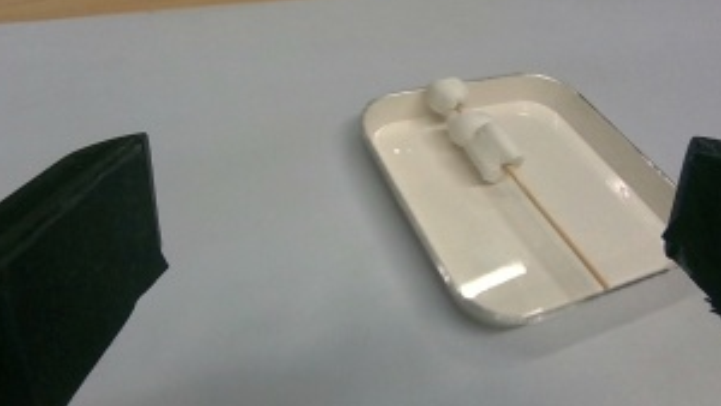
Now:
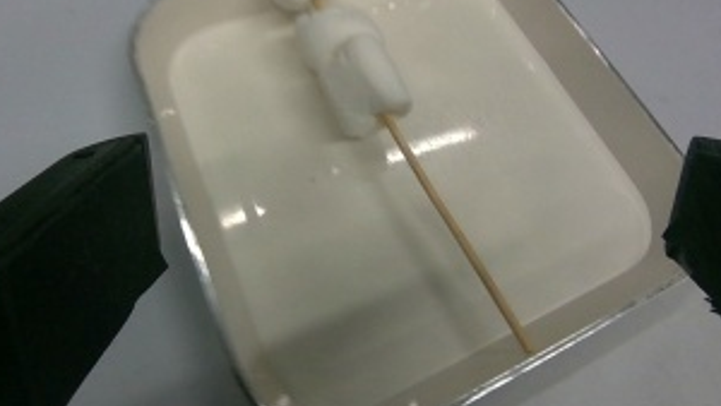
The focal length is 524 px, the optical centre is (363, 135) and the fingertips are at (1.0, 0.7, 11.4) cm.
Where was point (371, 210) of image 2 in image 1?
[501, 222]
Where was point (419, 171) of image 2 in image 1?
[528, 201]
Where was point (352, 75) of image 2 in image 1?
[489, 142]
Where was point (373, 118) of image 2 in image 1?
[501, 169]
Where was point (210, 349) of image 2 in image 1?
[423, 287]
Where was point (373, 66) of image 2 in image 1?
[501, 137]
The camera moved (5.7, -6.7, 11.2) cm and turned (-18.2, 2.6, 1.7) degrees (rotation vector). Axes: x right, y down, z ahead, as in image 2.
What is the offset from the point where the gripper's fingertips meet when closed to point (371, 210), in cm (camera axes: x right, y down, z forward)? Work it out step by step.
Match in image 1: (501, 222)
Lens distortion: small
Corrected for the turn = (501, 222) rotated by (18.2, -2.6, -1.7) degrees = (476, 50)
Disparity in y = 50 - 210 = -160 px
Pixels from centre = 50 - 135 = -85 px
Depth = (focal length * move down - pixels from centre * move ahead) / disparity = (524 * (-6.7) - (-85) * 11.2) / (-160) = (-3510.8 - (-952)) / (-160) = -2558.8 / (-160) = 16.0 cm
Right of the camera = (x - centre x) * depth / focal length = (371 - 363) * 16.0 / 524 = 0.2 cm
Down from the camera = (y - centre y) * depth / focal length = (210 - 135) * 16.0 / 524 = 2.3 cm
From the fingertips = (right, down, depth) - fingertips = (0.2, 2.3, 16.0) - (1.0, 0.7, 11.4) = (-0.8, 1.6, 4.6) cm
Between the fingers? no
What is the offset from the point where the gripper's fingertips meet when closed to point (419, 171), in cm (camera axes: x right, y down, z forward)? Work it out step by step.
Match in image 1: (528, 201)
Lens distortion: small
Corrected for the turn = (528, 201) rotated by (18.2, -2.6, -1.7) degrees = (503, 29)
Disparity in y = 29 - 171 = -142 px
Pixels from centre = 29 - 135 = -106 px
Depth = (focal length * move down - pixels from centre * move ahead) / disparity = (524 * (-6.7) - (-106) * 11.2) / (-142) = (-3510.8 - (-1187.2)) / (-142) = -2323.6 / (-142) = 16.4 cm
Right of the camera = (x - centre x) * depth / focal length = (419 - 363) * 16.4 / 524 = 1.8 cm
Down from the camera = (y - centre y) * depth / focal length = (171 - 135) * 16.4 / 524 = 1.1 cm
From the fingertips = (right, down, depth) - fingertips = (1.8, 1.1, 16.4) - (1.0, 0.7, 11.4) = (0.8, 0.4, 5.0) cm
Between the fingers? no
